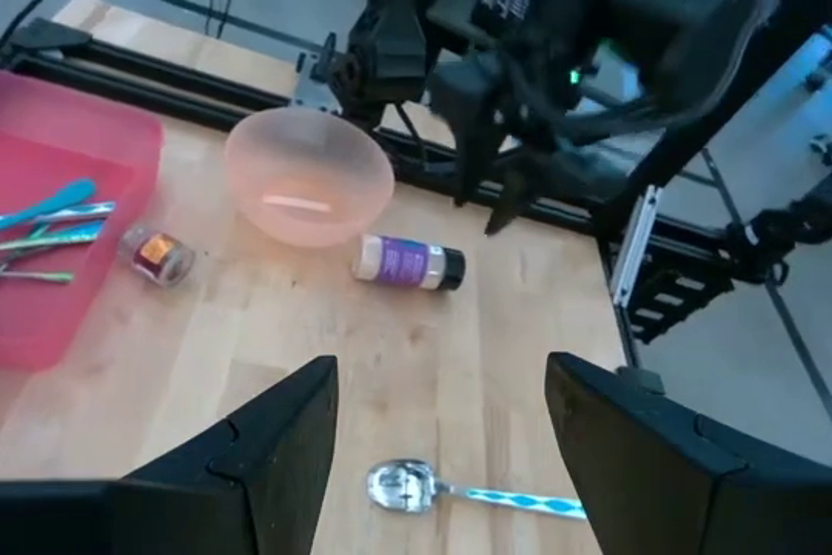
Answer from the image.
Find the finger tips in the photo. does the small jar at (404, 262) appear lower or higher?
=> higher
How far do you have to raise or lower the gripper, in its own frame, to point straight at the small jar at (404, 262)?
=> 3.8 inches down
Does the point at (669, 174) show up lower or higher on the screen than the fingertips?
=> higher
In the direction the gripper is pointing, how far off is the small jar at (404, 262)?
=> about 15.1 inches
